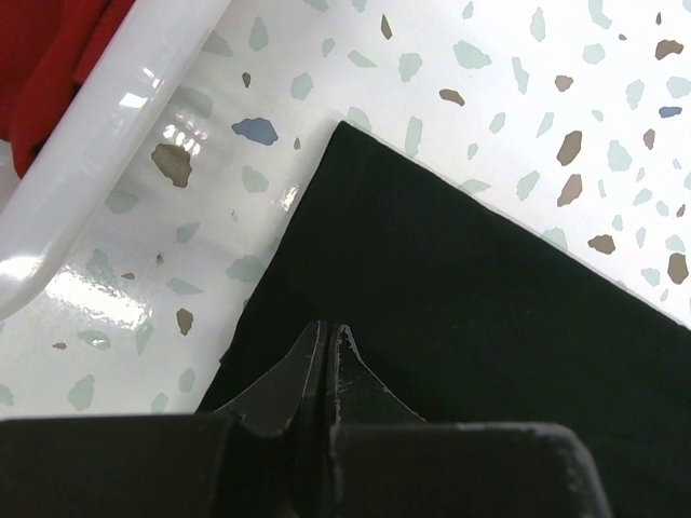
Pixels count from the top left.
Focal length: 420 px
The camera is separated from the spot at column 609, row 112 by 23.1 centimetres.
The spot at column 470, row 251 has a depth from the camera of 21.9 centimetres.
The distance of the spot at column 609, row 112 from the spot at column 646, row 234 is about 7.7 centimetres.
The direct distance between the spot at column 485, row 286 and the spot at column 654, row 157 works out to 13.1 centimetres.
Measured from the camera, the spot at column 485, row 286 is 22.4 centimetres away.
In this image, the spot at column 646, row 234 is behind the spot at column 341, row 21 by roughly 6.2 centimetres.
